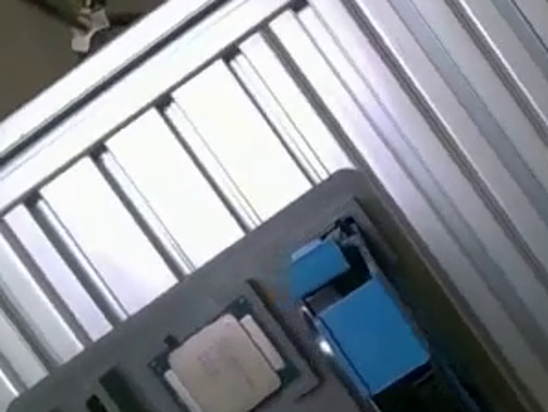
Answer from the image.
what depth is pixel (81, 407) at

Somewhere near 12.7 inches.

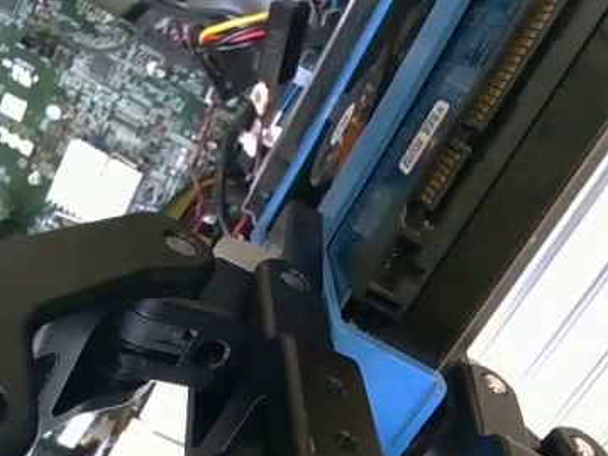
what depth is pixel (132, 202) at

Somewhere near 16.0 inches.

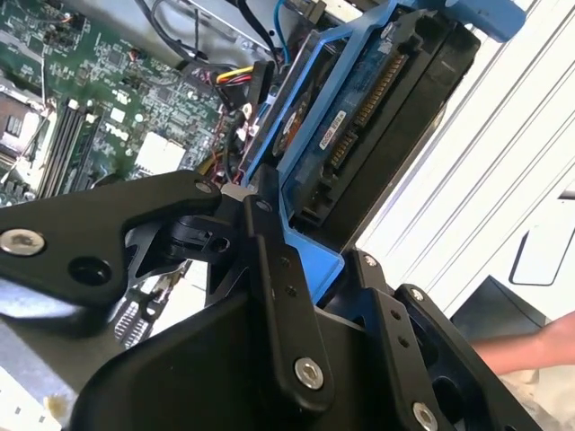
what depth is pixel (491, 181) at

Somewhere near 16.9 inches.

